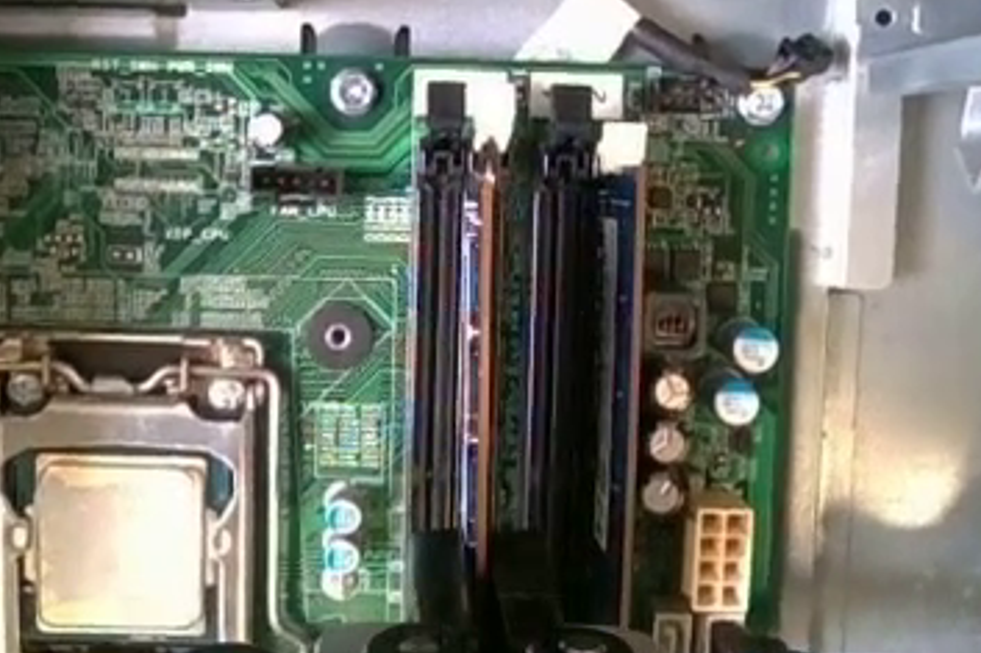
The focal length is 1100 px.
<question>Give the 3D distance separating the square silver processor socket located at x=115, y=568 and the CPU socket located at x=132, y=512.</question>
<answer>~0.4 inches.</answer>
<question>Tell me the width of the square silver processor socket located at x=115, y=568 in the real world.</question>
<answer>~1.2 inches.</answer>
<question>In this picture, how far from the camera is the square silver processor socket located at x=115, y=568?</question>
<answer>~7.7 inches.</answer>
